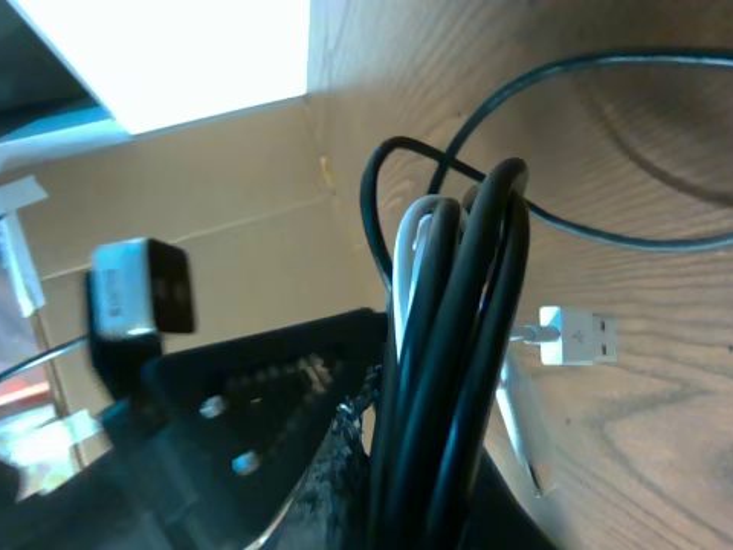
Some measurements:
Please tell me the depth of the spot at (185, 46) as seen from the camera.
76.0 cm
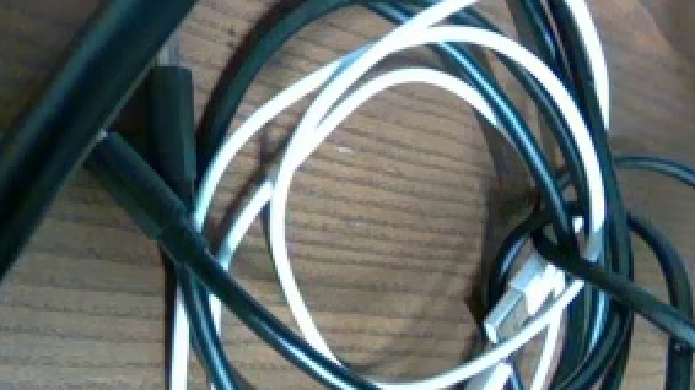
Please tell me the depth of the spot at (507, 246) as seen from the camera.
22.3 cm
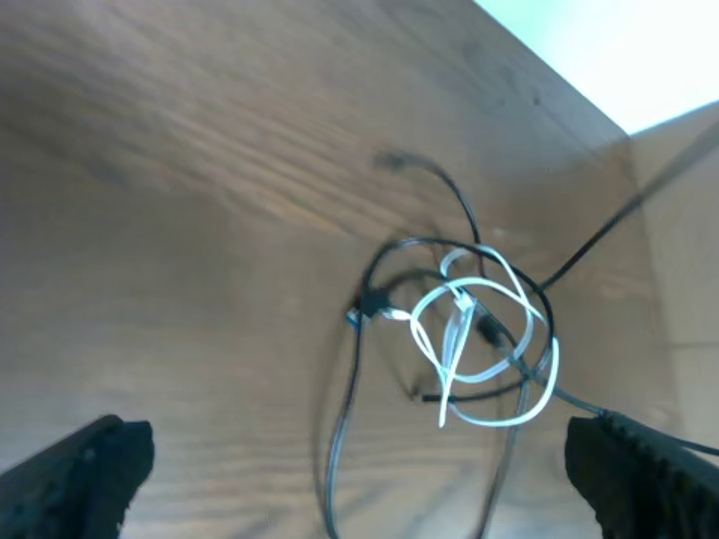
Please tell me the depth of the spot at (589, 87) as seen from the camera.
79.6 cm
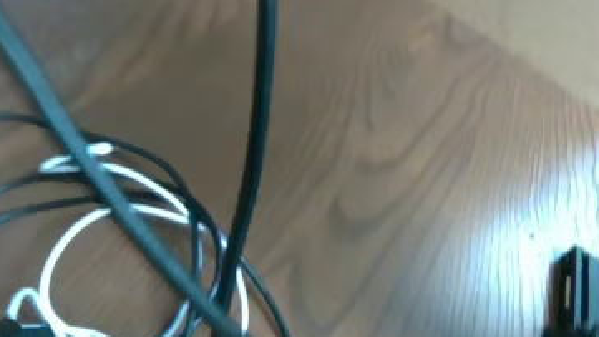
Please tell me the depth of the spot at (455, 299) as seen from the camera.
40.7 cm
